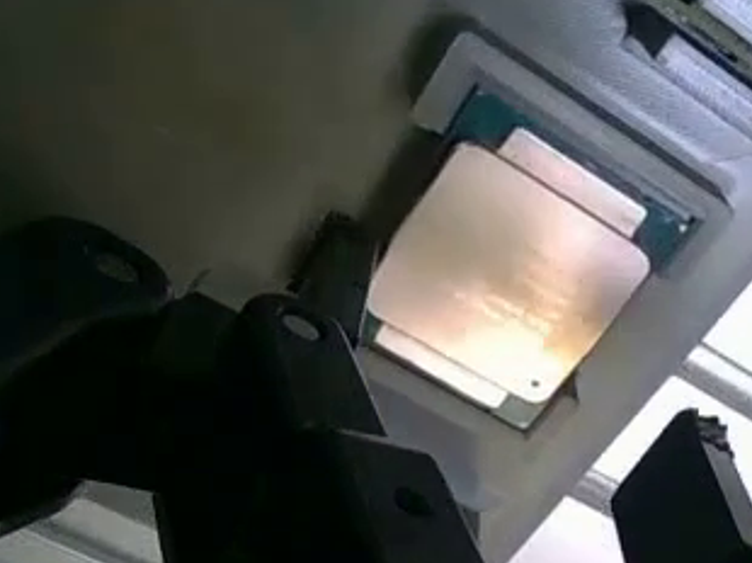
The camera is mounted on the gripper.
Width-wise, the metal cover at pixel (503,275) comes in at 41mm.
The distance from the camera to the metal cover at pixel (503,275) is 172mm.
